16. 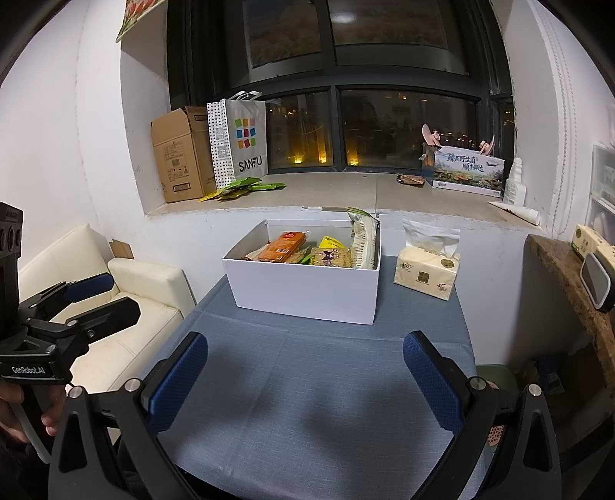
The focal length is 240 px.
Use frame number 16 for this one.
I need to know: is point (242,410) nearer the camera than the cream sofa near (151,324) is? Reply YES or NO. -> YES.
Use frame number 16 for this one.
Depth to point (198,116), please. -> The distance between the camera and point (198,116) comes out to 741 millimetres.
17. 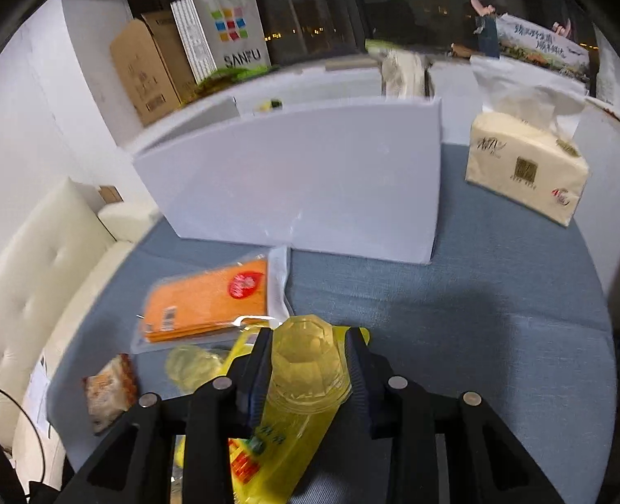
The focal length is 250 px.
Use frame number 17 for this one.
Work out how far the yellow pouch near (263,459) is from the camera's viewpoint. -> The distance from the camera to the yellow pouch near (263,459) is 86 millimetres.
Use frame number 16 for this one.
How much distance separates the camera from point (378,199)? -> The camera is separated from point (378,199) by 635 millimetres.
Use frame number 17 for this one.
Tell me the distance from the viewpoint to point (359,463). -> Point (359,463) lies at roughly 95 millimetres from the camera.
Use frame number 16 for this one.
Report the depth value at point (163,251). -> Point (163,251) has a depth from the camera of 908 millimetres.
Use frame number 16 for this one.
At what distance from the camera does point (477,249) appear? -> From the lens, point (477,249) is about 516 millimetres away.
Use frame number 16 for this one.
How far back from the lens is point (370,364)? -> Point (370,364) has a depth from the camera of 341 millimetres.
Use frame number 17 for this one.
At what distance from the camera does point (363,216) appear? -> The scene depth at point (363,216) is 165 millimetres.
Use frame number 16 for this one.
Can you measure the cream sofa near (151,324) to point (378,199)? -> A string stretched from the cream sofa near (151,324) to point (378,199) would measure 965 millimetres.
